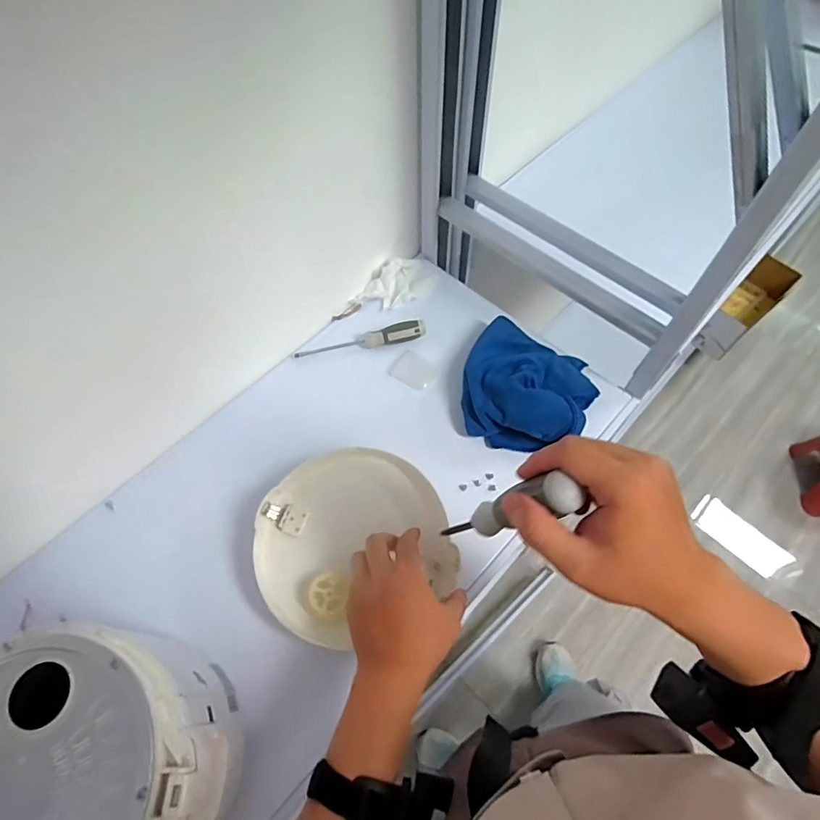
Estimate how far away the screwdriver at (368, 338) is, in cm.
71.6
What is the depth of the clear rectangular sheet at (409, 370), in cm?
69.8
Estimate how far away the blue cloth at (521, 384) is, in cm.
65.2
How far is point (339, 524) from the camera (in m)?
0.54
